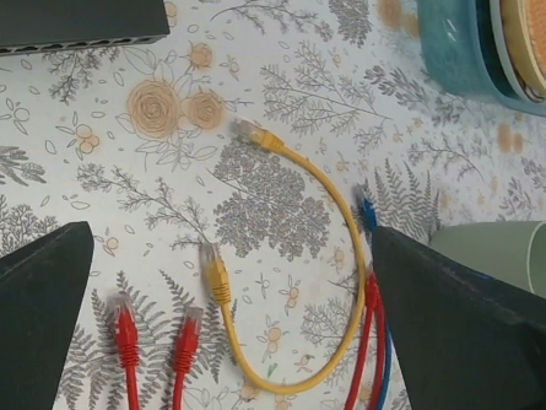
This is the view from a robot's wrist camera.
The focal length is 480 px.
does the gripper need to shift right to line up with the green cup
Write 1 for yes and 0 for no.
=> 1
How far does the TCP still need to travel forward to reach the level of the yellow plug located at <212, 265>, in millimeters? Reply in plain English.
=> Looks like 85 millimetres.
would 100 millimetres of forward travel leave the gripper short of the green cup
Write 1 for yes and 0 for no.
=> 1
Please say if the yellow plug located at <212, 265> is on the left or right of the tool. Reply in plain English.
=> Should be left.
